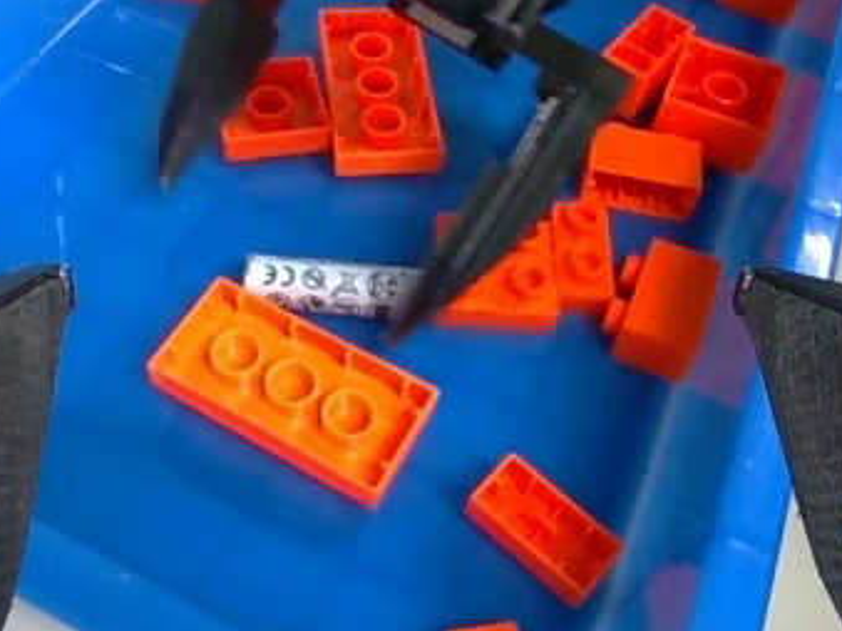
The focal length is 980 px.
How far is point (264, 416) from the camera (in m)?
0.215
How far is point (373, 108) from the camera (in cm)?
27.1
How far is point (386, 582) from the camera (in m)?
0.203
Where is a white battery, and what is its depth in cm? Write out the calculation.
Location: (304, 284)
Edge pixels: (244, 279), (404, 294)
Size in the image = √((404 - 244)² + (294 - 279)²) = 161 px
Physical size ≈ 3.9 cm
Depth = focal length × physical size / size in the image = 980 × 3.9 / 161 = 23.7 cm
